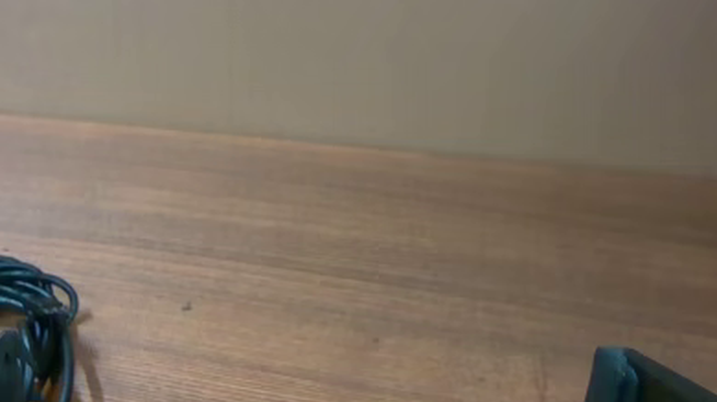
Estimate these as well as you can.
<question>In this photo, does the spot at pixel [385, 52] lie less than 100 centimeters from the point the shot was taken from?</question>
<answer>yes</answer>
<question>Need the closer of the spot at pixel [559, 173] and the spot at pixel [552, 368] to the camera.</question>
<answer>the spot at pixel [552, 368]</answer>
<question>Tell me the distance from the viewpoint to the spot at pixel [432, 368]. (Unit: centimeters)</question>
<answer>36.5 centimeters</answer>
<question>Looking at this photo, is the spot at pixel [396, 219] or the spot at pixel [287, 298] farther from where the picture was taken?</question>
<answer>the spot at pixel [396, 219]</answer>
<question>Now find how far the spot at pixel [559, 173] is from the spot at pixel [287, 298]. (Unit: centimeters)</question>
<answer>32.5 centimeters</answer>
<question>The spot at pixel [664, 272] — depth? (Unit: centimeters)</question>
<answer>46.6 centimeters</answer>
